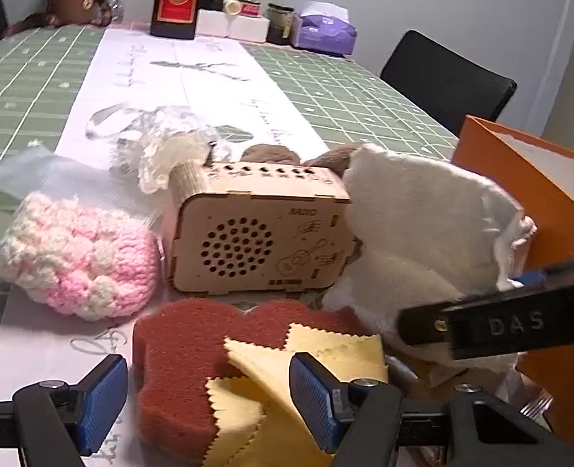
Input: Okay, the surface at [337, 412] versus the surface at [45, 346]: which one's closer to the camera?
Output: the surface at [337, 412]
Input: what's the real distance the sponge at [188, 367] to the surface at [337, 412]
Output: ~10.8 cm
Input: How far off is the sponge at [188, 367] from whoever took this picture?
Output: ~18.8 cm
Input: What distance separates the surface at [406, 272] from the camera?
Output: ~23.4 cm
